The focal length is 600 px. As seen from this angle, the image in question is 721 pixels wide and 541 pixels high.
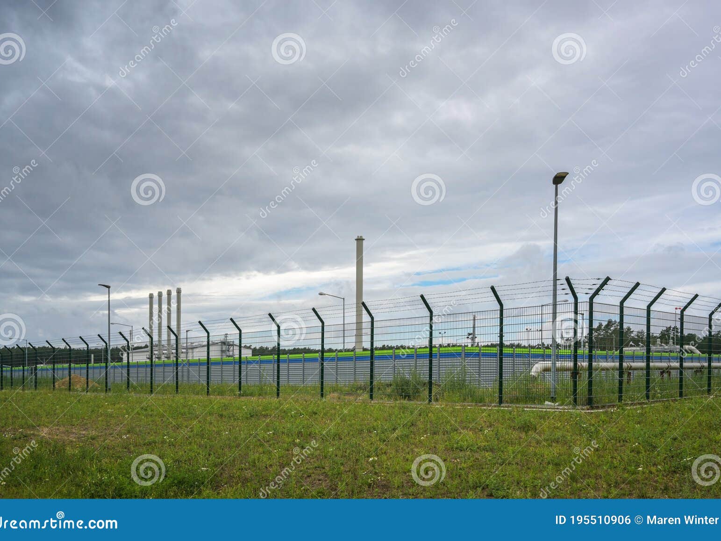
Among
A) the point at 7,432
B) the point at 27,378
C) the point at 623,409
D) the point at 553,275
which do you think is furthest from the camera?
the point at 27,378

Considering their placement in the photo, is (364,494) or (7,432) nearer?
(364,494)

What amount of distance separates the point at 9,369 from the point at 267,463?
34.8m

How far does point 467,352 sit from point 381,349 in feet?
8.38

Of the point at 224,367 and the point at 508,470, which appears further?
the point at 224,367

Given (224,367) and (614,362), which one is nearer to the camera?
(614,362)

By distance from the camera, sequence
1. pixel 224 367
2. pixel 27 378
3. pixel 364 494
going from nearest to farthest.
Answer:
pixel 364 494 → pixel 224 367 → pixel 27 378

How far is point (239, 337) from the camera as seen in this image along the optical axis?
64.6 feet

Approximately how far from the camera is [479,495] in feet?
24.6

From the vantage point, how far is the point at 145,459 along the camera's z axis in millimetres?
9388

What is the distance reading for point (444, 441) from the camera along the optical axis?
31.4 feet

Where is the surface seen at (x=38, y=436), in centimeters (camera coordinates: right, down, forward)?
(-676, 349, 1249)

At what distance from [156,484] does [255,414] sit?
5.11 metres

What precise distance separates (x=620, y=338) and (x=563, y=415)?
286 cm

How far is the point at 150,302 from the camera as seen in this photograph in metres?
59.2

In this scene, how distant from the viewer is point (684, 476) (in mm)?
7554

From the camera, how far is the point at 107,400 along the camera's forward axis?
19523mm

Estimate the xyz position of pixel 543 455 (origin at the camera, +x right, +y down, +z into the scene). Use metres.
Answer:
(2.60, 2.64, 8.49)

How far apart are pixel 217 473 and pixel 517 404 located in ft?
21.9

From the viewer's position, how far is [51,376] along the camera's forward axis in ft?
113

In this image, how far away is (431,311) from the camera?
14255 millimetres

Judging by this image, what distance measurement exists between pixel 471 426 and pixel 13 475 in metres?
7.49

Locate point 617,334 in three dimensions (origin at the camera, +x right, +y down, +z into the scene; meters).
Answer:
(5.45, 1.36, 12.67)
